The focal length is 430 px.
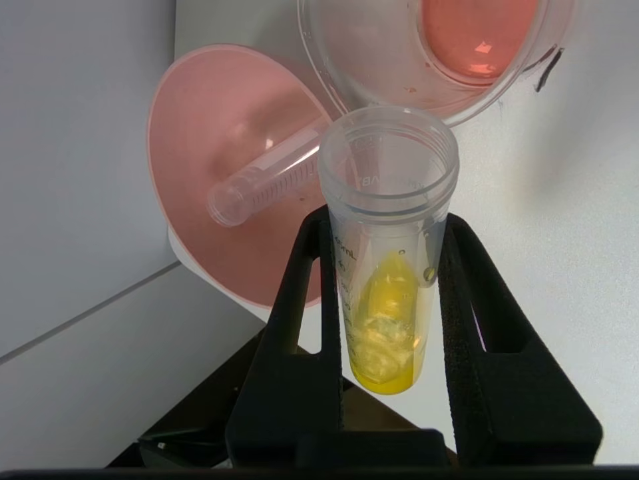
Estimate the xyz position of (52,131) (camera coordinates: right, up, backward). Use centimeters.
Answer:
(-16.9, 6.9, -28.3)

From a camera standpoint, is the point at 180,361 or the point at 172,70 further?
the point at 180,361

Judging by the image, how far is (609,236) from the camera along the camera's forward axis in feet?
0.703

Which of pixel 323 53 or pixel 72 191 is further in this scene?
pixel 72 191

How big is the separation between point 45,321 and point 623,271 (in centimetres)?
40.4

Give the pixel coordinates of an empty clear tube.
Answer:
(267,180)

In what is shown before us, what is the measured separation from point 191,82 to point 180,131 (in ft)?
0.129

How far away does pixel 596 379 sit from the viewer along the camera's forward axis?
0.818 ft

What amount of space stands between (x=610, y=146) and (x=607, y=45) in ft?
0.153

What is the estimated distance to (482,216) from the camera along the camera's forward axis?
0.249 meters

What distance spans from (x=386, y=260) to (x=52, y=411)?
44.6cm

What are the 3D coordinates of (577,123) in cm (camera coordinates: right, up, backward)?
(12.8, 5.8, -20.2)

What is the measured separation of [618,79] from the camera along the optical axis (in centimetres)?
18.6

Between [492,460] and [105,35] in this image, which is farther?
[105,35]

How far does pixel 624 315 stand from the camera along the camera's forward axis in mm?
225

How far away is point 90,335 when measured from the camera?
1.347 ft

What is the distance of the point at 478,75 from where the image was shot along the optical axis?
0.706ft

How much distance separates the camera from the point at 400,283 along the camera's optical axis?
0.379ft
